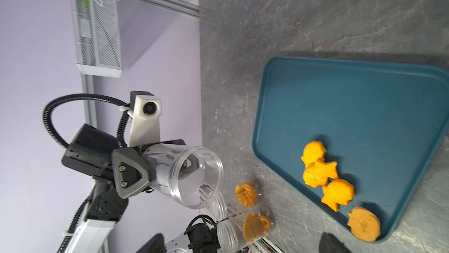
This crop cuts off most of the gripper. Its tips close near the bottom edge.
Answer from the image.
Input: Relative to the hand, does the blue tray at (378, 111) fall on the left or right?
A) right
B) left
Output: A
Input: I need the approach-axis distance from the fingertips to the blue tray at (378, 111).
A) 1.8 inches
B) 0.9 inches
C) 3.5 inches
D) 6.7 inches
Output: D
